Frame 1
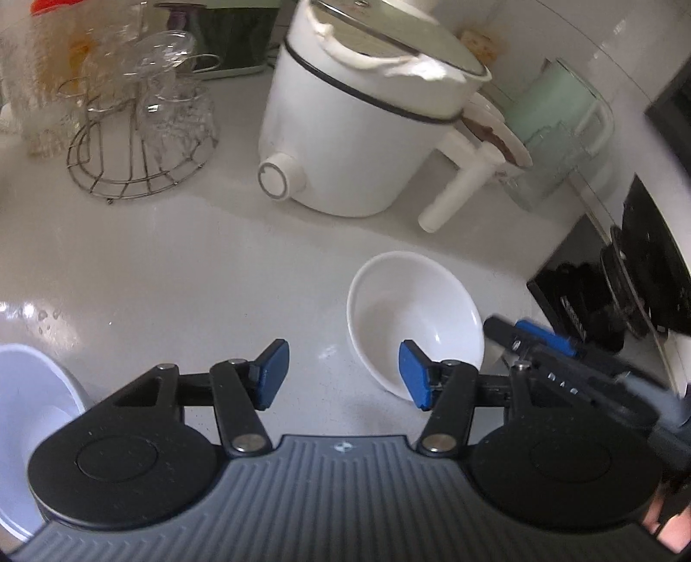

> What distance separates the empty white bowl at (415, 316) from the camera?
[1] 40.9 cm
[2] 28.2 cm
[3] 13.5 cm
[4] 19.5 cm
2
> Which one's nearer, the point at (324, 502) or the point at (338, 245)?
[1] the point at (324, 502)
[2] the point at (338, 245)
1
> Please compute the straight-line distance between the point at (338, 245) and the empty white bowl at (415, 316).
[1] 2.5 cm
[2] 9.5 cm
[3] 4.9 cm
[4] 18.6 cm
2
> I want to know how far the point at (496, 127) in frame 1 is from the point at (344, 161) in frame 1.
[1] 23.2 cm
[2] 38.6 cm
2
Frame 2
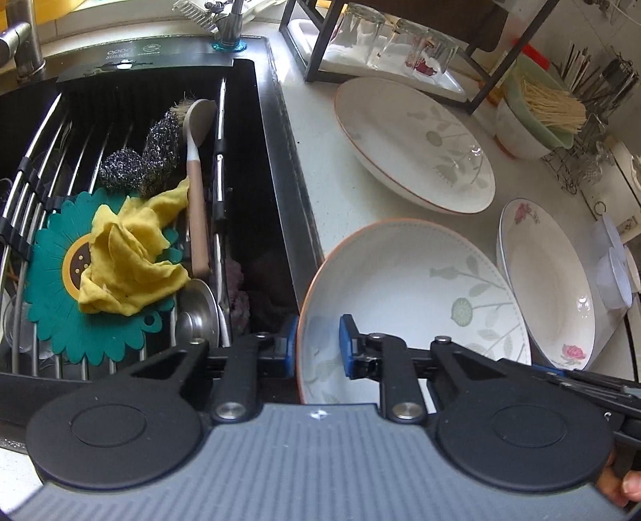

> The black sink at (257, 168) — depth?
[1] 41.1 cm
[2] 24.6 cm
2
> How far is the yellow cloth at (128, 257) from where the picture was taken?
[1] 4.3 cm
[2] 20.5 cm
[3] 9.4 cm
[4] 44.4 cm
2
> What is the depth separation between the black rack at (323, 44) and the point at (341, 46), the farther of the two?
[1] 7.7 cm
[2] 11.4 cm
1
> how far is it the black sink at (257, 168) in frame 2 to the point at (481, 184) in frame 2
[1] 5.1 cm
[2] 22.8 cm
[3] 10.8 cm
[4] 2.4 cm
2
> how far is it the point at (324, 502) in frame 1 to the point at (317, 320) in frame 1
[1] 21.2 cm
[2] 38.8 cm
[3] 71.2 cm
1
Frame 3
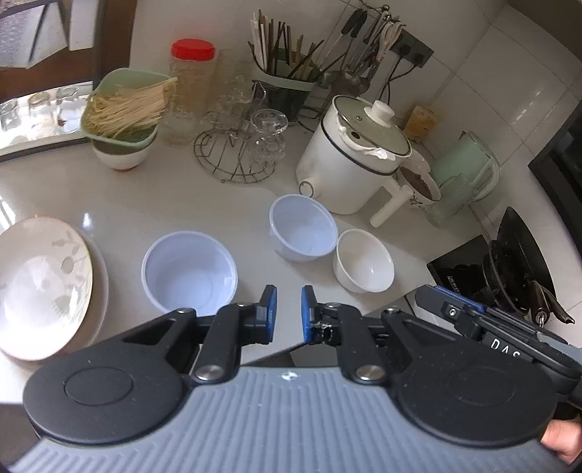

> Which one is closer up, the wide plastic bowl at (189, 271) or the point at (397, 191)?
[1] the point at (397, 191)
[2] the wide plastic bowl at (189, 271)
2
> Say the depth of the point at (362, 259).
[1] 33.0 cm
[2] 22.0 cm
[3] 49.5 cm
3
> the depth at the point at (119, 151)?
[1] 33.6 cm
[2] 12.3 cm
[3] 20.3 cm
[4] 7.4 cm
1
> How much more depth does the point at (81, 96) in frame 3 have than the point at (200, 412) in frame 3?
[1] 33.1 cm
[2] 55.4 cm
1
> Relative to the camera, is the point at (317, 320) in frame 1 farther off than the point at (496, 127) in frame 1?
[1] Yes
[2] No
2
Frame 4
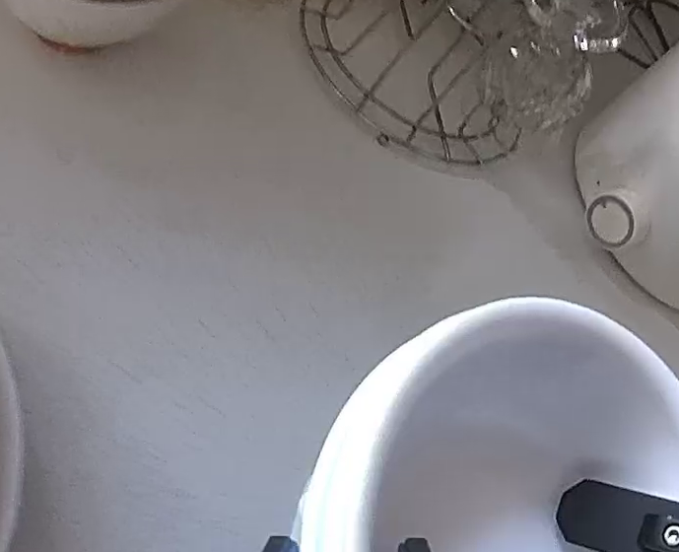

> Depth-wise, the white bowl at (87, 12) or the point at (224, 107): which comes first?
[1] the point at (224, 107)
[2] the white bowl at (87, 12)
2
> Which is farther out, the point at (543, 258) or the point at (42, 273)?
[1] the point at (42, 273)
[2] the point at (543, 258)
2
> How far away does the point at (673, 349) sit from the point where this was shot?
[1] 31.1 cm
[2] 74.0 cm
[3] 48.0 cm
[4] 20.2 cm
3
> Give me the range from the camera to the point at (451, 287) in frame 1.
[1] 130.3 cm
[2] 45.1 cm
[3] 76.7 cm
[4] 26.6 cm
4
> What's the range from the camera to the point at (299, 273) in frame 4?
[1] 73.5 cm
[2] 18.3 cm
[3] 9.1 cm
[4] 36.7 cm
4
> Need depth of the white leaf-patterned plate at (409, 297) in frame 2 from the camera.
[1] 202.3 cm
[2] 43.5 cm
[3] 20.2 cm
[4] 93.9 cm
3
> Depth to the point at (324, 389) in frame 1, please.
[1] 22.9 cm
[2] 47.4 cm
1
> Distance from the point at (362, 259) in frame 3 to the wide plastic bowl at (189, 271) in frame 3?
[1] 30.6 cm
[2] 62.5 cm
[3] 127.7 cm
1
